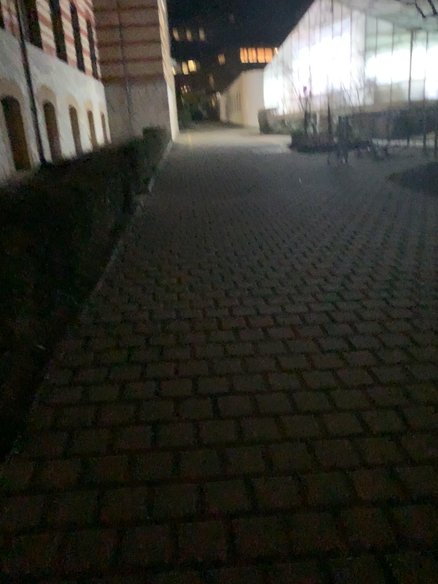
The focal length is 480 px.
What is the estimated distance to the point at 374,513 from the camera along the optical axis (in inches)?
70.6

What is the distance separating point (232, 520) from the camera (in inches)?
70.2

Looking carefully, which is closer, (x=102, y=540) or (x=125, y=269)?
(x=102, y=540)

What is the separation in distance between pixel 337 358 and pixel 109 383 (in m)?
1.34

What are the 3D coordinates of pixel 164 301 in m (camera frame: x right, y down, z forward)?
(-0.43, 0.12, 3.87)

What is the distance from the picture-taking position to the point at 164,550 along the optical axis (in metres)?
1.66

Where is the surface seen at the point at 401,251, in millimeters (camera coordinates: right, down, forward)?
(1837, -347, 4828)

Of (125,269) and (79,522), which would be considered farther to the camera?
(125,269)

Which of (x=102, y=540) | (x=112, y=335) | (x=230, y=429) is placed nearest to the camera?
(x=102, y=540)

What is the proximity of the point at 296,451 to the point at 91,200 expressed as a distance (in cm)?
357

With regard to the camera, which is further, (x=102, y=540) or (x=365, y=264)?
(x=365, y=264)

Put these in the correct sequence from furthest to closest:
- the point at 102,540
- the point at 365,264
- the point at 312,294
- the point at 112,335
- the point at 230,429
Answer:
the point at 365,264 → the point at 312,294 → the point at 112,335 → the point at 230,429 → the point at 102,540

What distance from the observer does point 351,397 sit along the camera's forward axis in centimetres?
250

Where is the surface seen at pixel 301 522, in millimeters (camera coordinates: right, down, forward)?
(304, 867, 1765)

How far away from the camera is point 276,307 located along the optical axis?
364cm

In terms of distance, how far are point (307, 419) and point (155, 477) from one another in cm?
78

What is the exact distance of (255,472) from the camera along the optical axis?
2.01 m

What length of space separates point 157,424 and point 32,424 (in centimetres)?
62

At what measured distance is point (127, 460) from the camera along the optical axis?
2098mm

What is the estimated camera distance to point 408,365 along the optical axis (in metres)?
2.76

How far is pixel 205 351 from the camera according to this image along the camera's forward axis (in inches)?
119

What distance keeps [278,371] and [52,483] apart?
1.32 metres

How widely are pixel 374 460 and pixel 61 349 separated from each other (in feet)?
6.55
